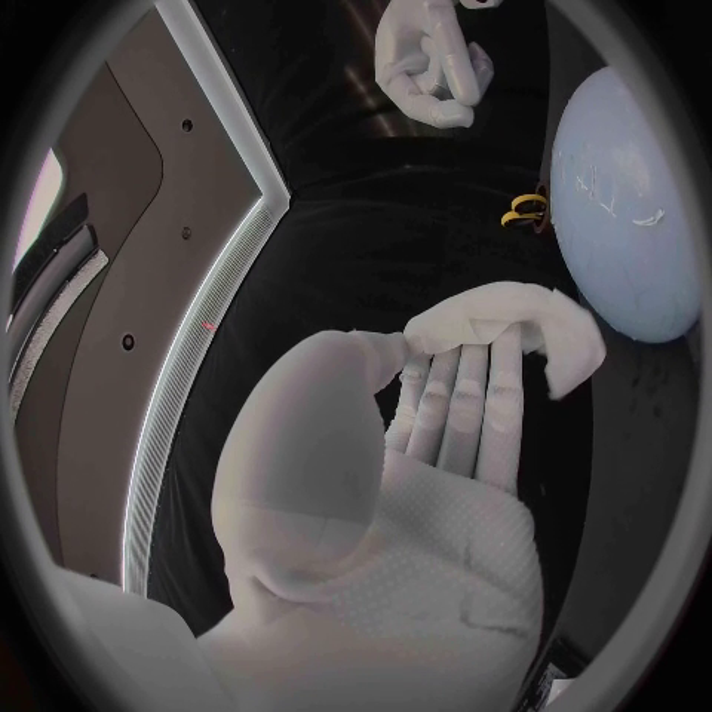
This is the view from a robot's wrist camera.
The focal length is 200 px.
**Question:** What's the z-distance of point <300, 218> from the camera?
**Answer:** 1.301m

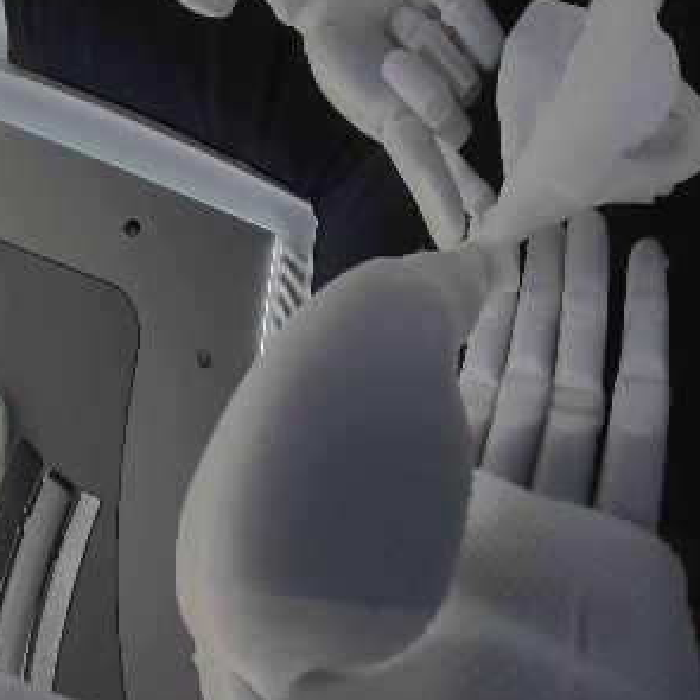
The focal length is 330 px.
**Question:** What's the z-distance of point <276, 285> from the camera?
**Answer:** 1.552m

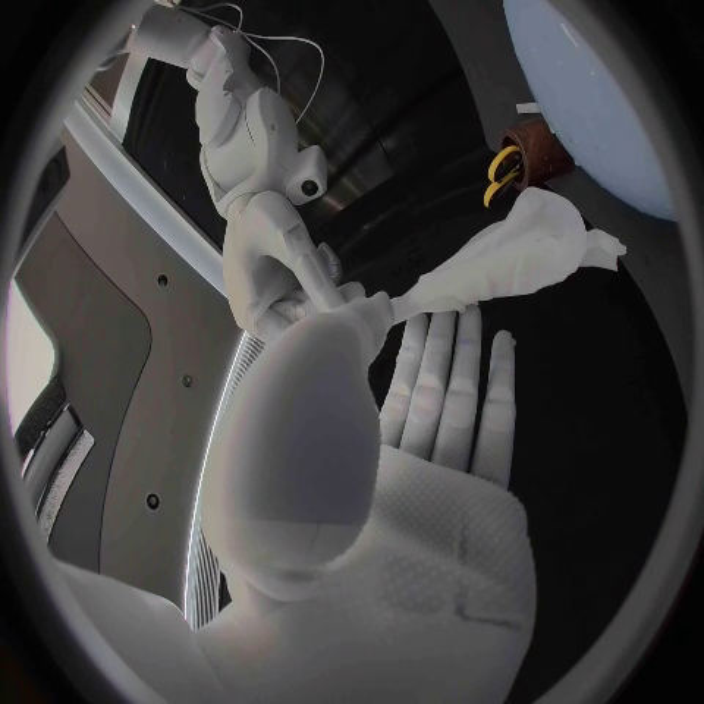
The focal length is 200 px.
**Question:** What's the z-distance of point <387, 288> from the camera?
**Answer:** 0.911m

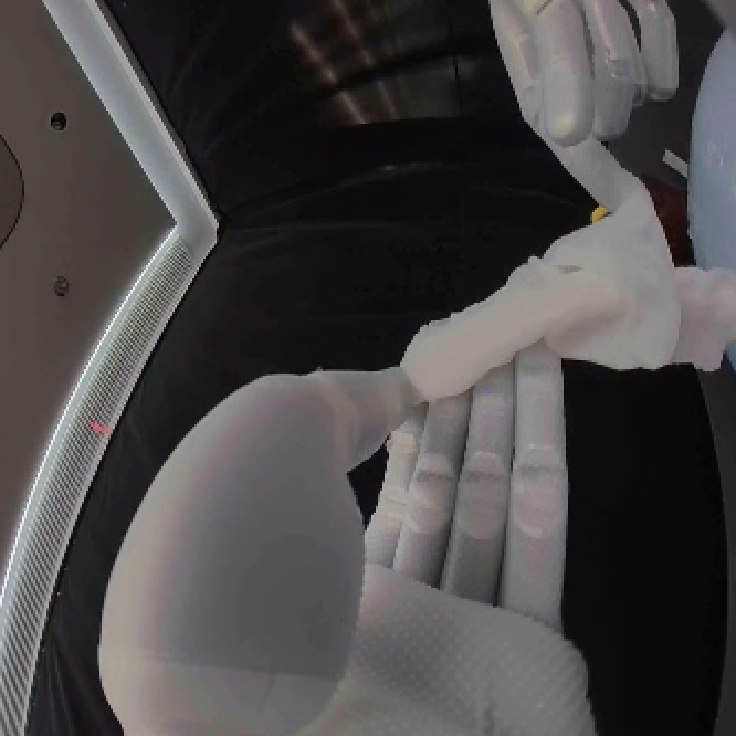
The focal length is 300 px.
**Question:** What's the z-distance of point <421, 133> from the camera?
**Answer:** 1.083m

